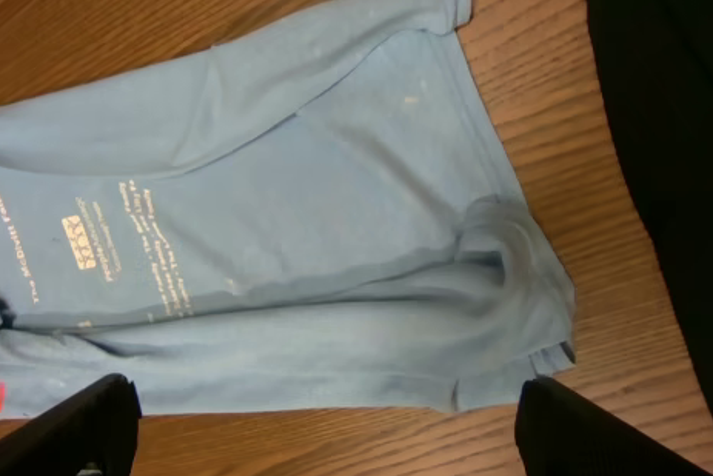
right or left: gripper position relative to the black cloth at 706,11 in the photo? Left.
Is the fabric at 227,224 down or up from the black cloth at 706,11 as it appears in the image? Down.
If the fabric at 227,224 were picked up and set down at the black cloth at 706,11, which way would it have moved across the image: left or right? Right.
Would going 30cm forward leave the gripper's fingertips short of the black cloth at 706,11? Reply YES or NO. NO.
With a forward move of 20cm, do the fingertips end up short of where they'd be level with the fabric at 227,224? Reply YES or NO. YES.
